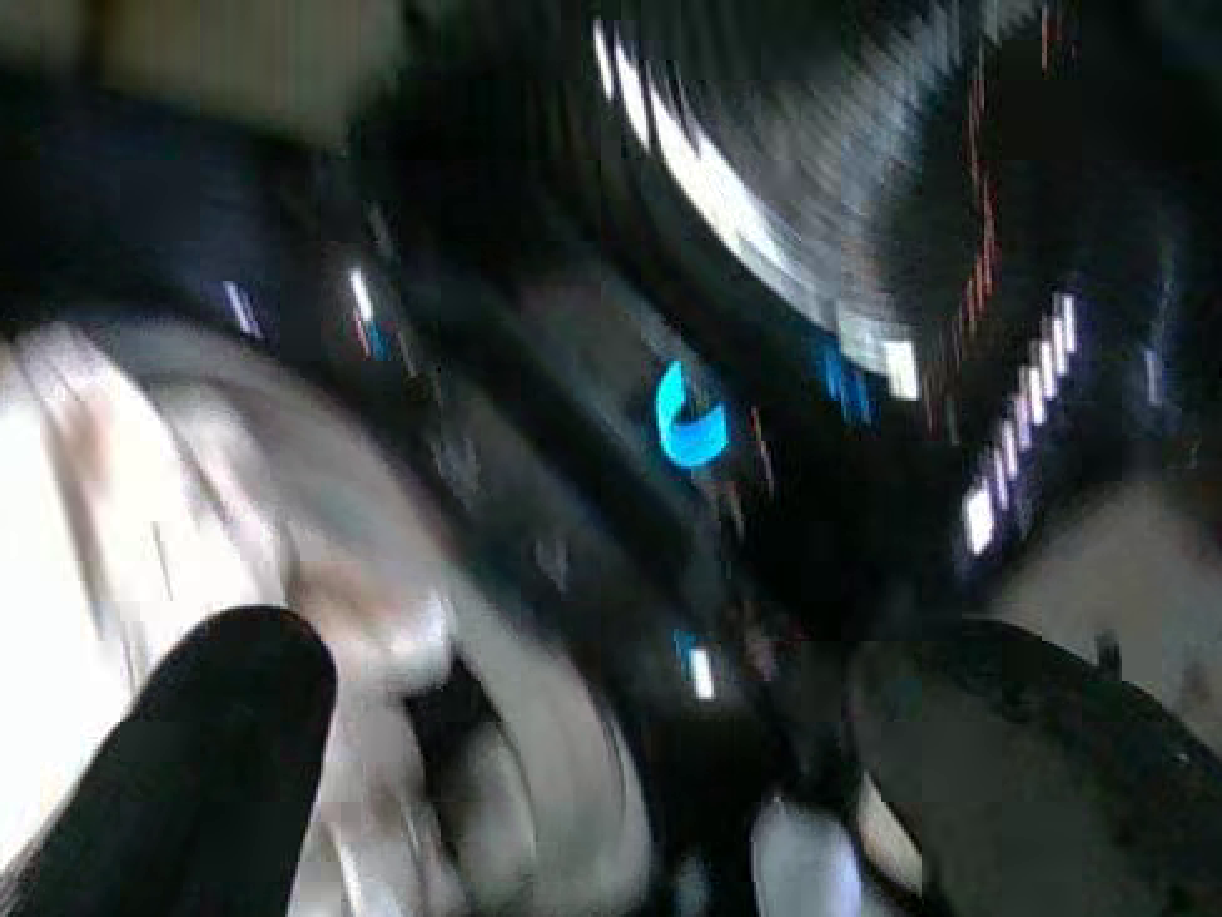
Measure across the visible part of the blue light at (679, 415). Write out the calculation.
Real size ≈ 5.4 cm
Endpoints: (656, 391), (718, 456)
Size in pixels = √((718 - 656)² + (456 - 391)²) = 90 px
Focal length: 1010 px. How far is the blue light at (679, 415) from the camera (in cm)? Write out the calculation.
Distance = focal length · real size / size in pixels = 1010 · 5.4 / 90 = 60.6 cm
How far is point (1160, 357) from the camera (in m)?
0.52
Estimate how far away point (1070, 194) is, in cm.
53.3
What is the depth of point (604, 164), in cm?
58.8
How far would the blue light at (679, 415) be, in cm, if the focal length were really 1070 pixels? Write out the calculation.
Distance = focal length · real size / size in pixels = 1070 · 5.4 / 90 = 64.2 cm
